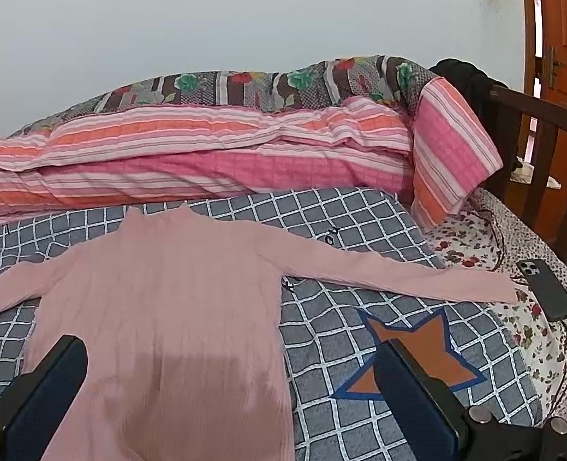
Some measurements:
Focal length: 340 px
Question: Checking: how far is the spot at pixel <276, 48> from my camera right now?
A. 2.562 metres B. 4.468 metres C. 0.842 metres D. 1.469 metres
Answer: C.

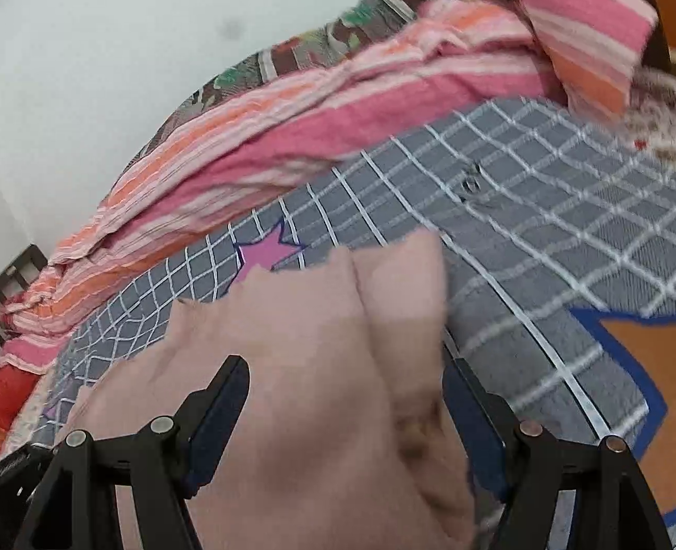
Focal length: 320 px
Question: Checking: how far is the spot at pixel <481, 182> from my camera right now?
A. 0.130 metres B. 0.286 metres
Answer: B.

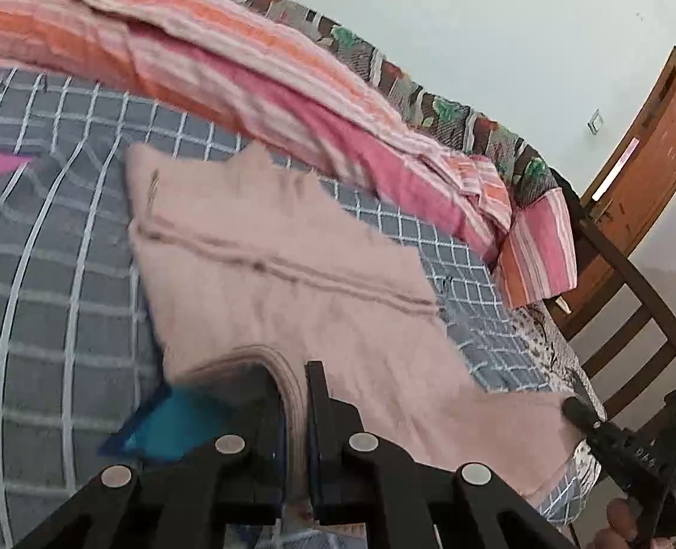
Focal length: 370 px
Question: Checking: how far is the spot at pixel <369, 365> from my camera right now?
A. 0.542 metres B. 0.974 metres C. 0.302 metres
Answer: C.

